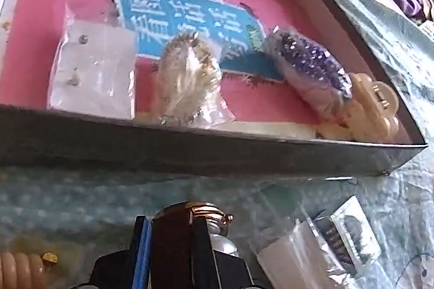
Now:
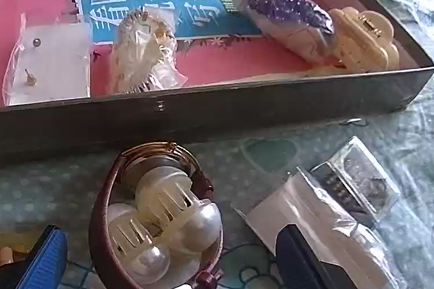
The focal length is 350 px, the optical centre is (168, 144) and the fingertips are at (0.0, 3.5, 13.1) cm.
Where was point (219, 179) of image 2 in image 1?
[240, 215]
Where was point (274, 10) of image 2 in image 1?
[301, 62]
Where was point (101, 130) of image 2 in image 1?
[147, 152]
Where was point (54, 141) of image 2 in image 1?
[99, 154]
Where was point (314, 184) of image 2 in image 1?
[317, 234]
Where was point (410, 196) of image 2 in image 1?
[381, 253]
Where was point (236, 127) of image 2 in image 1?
[257, 169]
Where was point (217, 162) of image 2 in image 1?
[240, 199]
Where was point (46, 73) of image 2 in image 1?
[92, 76]
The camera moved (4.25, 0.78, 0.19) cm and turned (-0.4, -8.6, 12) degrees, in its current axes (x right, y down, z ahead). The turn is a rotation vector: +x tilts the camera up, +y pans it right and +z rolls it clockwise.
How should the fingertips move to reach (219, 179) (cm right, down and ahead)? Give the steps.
In image 1: (240, 215)
Lens distortion: small
Without the rotation = (240, 215) rotated by (0.4, 8.6, -12) degrees = (310, 193)
Shift in x = 310 - 219 = 91 px
Pixels from centre = 310 - 168 = 142 px
Depth = (focal length * move right - pixels from centre * move ahead) / shift = (350 * 4.25 - 142 * 0.19) / 91 = (1487.5 - 26.98) / 91 = 1460.52 / 91 = 16.0 cm
Right of the camera = (x - centre x) * depth / focal length = (219 - 168) * 16.0 / 350 = 2.3 cm
Down from the camera = (y - centre y) * depth / focal length = (179 - 144) * 16.0 / 350 = 1.6 cm
From the fingertips = (right, down, depth) - fingertips = (2.3, 1.6, 16.0) - (0.0, 3.5, 13.1) = (2.3, -1.9, 2.9) cm
Between the fingers? no
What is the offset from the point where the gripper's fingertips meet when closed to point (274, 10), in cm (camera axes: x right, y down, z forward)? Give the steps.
In image 1: (301, 62)
Lens distortion: noticeable, but triangulation still works here
Without the rotation = (301, 62) rotated by (0.4, 8.6, -12) degrees = (343, 20)
Shift in x = 343 - 274 = 69 px
Pixels from centre = 343 - 168 = 175 px
Depth = (focal length * move right - pixels from centre * move ahead) / shift = (350 * 4.25 - 175 * 0.19) / 69 = (1487.5 - 33.25) / 69 = 1454.25 / 69 = 21.1 cm
Right of the camera ~ 7.0 cm
Down from the camera ~ -8.9 cm
From the fingertips = (right, down, depth) - fingertips = (7.0, -8.9, 21.1) - (0.0, 3.5, 13.1) = (7.0, -12.4, 8.0) cm
Between the fingers? no
